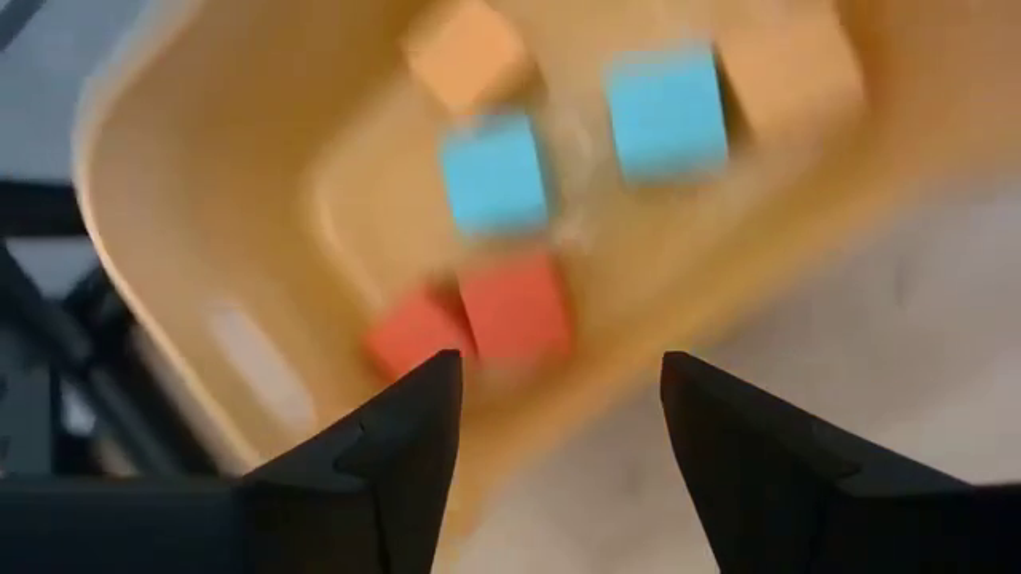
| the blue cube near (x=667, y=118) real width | 0.03 meters |
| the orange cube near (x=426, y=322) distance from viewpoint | 0.17 meters |
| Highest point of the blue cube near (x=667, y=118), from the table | 0.03 meters |
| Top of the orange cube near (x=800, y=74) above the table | 0.03 meters |
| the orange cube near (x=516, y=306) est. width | 0.03 meters |
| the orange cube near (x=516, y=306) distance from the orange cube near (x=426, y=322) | 0.03 meters |
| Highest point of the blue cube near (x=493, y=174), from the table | 0.03 meters |
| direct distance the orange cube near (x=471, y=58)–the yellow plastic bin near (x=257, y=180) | 0.08 meters |
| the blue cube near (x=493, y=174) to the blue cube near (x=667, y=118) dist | 0.05 meters |
